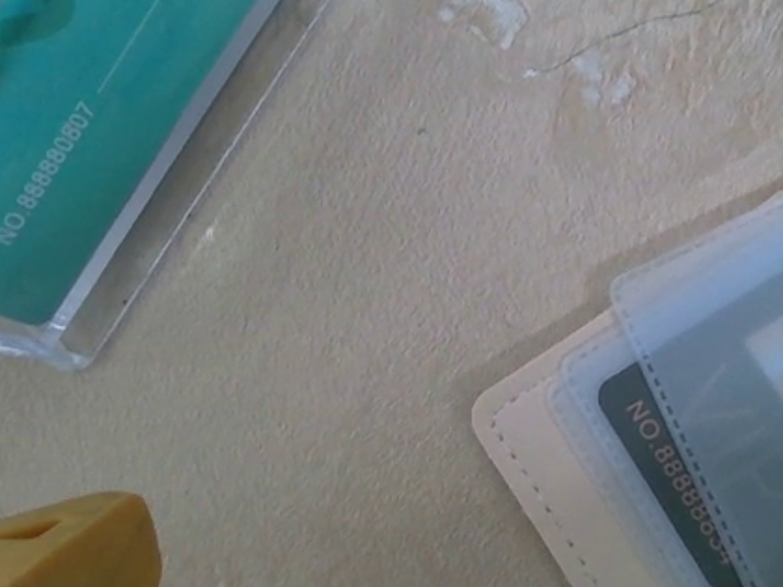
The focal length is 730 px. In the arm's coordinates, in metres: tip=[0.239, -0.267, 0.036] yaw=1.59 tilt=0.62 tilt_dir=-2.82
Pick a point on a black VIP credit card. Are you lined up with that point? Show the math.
Black VIP credit card: pixel (627, 403)
Spot straight below the gripper: (534, 487)
Offset right in the picture ~ 0.015 m
Offset up in the picture ~ 0.014 m
Picture right, in the arm's axes = (cos(yaw), sin(yaw)) = (cos(1.59), sin(1.59)) = (-0.019, 1.000)
Picture up, in the arm's axes = (-sin(yaw), cos(yaw)) = (-1.000, -0.019)
Move = offset right * picture right + offset up * picture up = 0.015 * (-0.019, 1.000) + 0.014 * (-1.000, -0.019) = (-0.014, 0.015) m
Target = tip + move = (0.239, -0.267) + (-0.014, 0.015) = (0.225, -0.252) m
Length of the move = sqrt((-0.014)**2 + 0.015**2) = 0.021 m
Lined up (within 0.02 m)? 0.021 >= 0.02, so no
